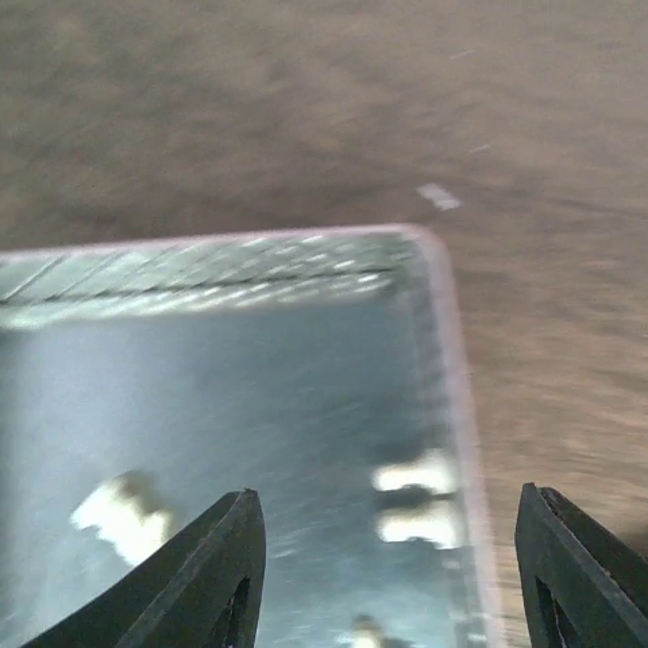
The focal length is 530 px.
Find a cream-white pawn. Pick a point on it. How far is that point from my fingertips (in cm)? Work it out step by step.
Where the fingertips would meet: at (392, 521), depth ≈ 9.5 cm
Cream-white pawn: at (435, 523), depth ≈ 17.5 cm
Forward = object depth − fingertip depth = 17.5 − 9.5 = 8.0 cm
Right of the fingertips ≈ 1.5 cm
Down from the fingertips ≈ 3.0 cm
Total distance = √(forward² + right² + down²) = √(8.0² + 1.5² + 3.0²) = 8.7 cm
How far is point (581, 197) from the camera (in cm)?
22.3
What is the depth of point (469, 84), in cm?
22.9
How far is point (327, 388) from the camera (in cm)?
19.4
